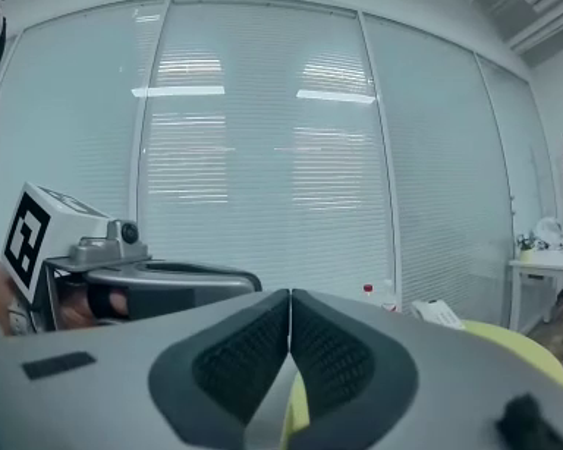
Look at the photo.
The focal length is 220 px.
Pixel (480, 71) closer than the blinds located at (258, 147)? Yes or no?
no
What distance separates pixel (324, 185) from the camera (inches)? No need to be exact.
Maybe 36 in.
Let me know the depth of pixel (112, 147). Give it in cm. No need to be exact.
It's roughly 75 cm from the lens.
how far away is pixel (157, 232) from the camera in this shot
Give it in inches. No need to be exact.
I'd say 32 in.
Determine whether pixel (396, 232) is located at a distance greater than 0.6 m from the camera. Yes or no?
yes
